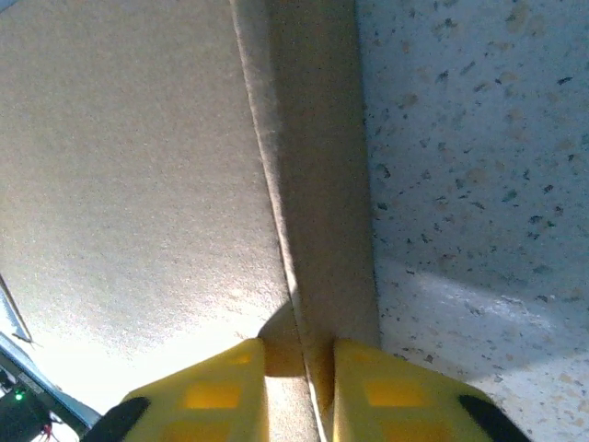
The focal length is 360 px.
Query: closest to cam between the spot at [158, 60] and the spot at [143, 258]?
Result: spot at [158, 60]
Query: Determine whether the spot at [40, 133] or the spot at [288, 68] is closer to the camera.
Result: spot at [288, 68]
Query: Is the spot at [150, 262] at less than 20 cm from the camera? Reply YES or NO.
Result: YES
Query: How far away does the spot at [493, 182] sit from the point where this was shot in cm? Digits only.
Result: 8.6
Query: Estimate the distance between the camera and the spot at [94, 243]. Give it in cm. Digits only.
Result: 12.4
